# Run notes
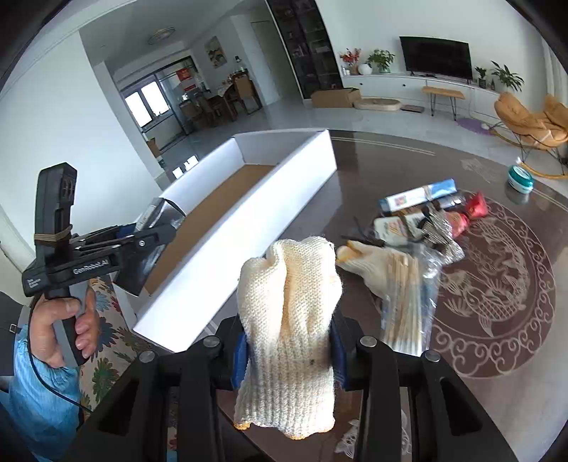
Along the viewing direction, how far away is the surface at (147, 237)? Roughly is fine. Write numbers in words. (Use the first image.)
Seven inches
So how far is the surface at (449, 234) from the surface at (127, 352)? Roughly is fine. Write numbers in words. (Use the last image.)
Thirty-two inches
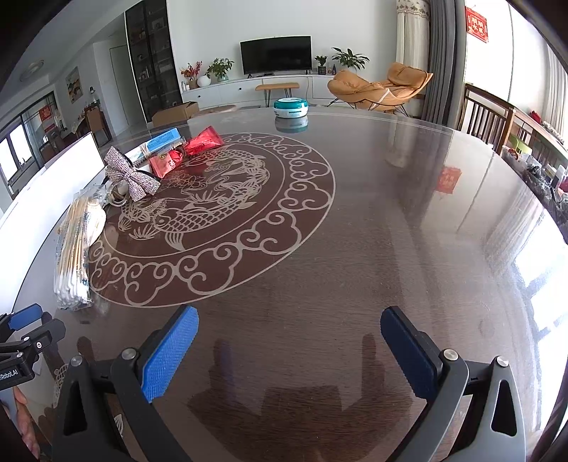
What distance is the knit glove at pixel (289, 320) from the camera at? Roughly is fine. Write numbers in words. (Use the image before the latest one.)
Four inches
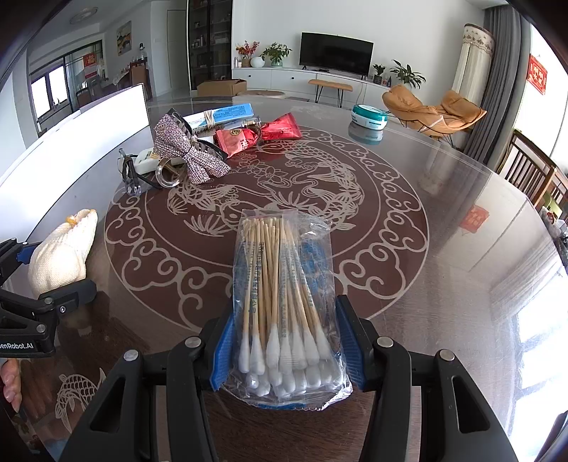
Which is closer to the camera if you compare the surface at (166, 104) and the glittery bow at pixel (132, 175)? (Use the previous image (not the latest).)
The glittery bow at pixel (132, 175)
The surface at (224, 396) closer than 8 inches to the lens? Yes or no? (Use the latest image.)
Yes
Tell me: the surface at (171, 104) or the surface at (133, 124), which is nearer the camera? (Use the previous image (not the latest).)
The surface at (171, 104)
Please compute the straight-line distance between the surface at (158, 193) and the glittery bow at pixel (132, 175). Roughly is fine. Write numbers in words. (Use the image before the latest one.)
Two inches
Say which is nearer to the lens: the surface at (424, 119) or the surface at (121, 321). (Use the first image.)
The surface at (121, 321)
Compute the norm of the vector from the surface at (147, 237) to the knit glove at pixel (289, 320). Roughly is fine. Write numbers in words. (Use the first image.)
Six inches
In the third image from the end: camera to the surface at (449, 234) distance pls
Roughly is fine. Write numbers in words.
Nine inches
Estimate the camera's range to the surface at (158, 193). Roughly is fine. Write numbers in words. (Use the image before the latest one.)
Nine inches
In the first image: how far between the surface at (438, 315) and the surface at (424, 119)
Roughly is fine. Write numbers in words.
Ninety-five inches
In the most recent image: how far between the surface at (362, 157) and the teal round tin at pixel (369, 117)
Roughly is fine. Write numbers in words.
Six inches
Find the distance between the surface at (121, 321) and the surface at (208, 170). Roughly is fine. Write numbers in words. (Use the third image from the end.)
Twenty-five inches
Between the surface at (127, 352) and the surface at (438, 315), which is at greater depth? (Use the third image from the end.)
The surface at (127, 352)
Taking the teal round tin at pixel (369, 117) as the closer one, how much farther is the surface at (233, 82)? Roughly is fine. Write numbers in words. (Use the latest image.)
Seventy-one inches
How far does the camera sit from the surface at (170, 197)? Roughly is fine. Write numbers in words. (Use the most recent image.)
Eight inches
